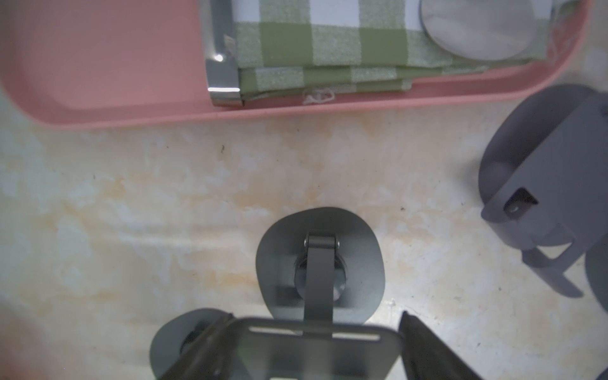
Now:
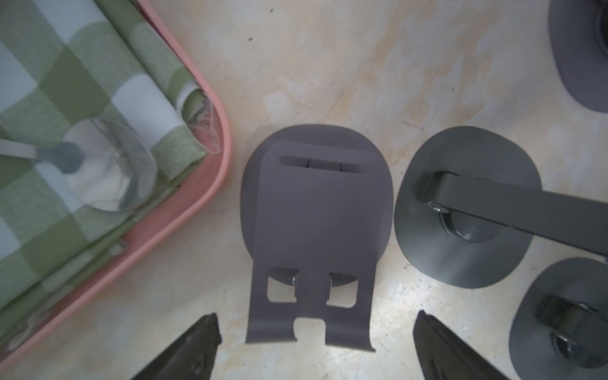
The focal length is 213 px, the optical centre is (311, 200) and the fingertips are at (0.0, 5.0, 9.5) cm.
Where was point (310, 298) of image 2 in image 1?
[526, 230]
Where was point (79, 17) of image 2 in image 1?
out of view
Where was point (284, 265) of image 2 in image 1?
[533, 191]
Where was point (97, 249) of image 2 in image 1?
[401, 74]
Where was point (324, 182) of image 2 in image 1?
out of view
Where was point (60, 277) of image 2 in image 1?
[366, 75]
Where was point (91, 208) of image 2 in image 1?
[426, 37]
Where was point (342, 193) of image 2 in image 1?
out of view
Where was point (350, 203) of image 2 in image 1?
out of view
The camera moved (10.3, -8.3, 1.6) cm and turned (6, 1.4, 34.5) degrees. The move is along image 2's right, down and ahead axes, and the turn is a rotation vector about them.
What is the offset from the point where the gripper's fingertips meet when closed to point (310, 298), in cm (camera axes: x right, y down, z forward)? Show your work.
Match in image 1: (526, 230)
Lens distortion: small
With the camera's turn undone = (526, 230) rotated by (-6, -1.4, -34.5) degrees = (500, 128)
Disparity in x = 500 - 310 = 190 px
Pixels from centre = 500 - 311 = 189 px
Depth = (focal length · move right - pixels from centre · move ahead) / disparity = (213 · 10.3 - 189 · 1.6) / 190 = (2193.9 - 302.4) / 190 = 1891.5 / 190 = 10.0 cm
Right of the camera ≈ -0.1 cm
Down from the camera ≈ 4.2 cm
Offset = (right, down, depth) - fingertips = (-0.1, 4.2, 10.0) - (0.0, 5.0, 9.5) = (-0.1, -0.8, 0.5) cm
Is that point where the fingertips would close? maybe
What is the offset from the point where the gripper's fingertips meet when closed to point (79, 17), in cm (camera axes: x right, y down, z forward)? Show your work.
Match in image 1: out of view, so can't triangulate
Depth by eye ≈ 8.8 cm
Right of the camera ≈ -9.5 cm
Down from the camera ≈ -7.1 cm
Offset = (right, down, depth) - fingertips = (-9.5, -7.1, 8.8) - (0.0, 5.0, 9.5) = (-9.5, -12.1, -0.7) cm
Is that point where the fingertips would close? no
